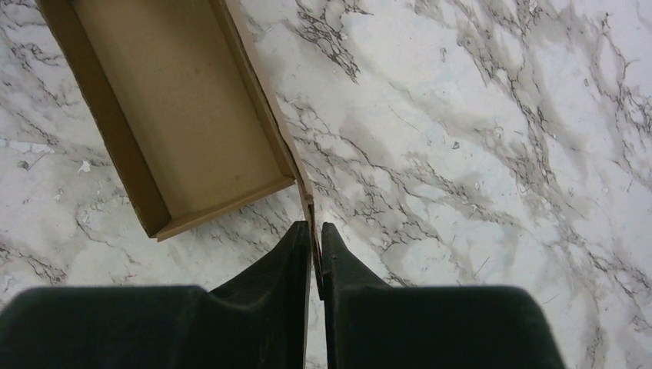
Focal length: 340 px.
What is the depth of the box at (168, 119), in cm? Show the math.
Real size ≈ 11.8 cm
Edge pixels: (106, 145), (268, 80)
Size in pixels = √((268 − 106)² + (145 − 80)²) = 175 px
Distance = focal length × real size / size in pixels = 340 × 11.8 / 175 = 22.9 cm
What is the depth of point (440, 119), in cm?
28.7
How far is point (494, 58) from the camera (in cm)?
29.5
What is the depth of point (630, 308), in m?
0.33
